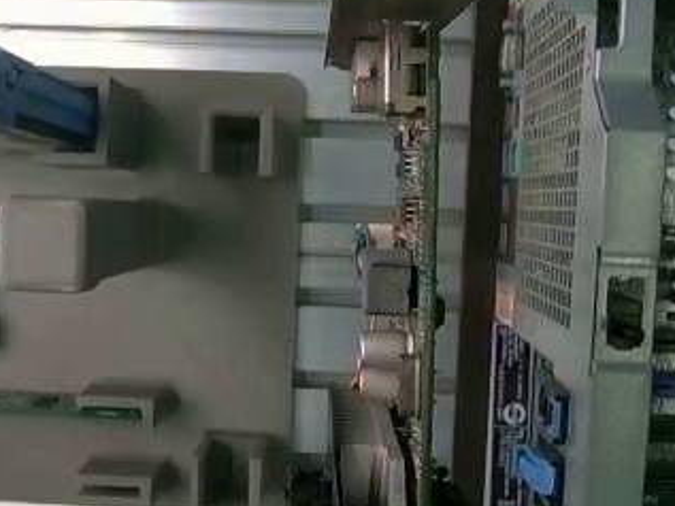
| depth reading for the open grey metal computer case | 24 cm |
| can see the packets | No |
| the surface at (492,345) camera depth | 38 cm |
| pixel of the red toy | Not in frame |
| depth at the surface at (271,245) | 39 cm |
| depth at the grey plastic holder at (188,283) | 40 cm |
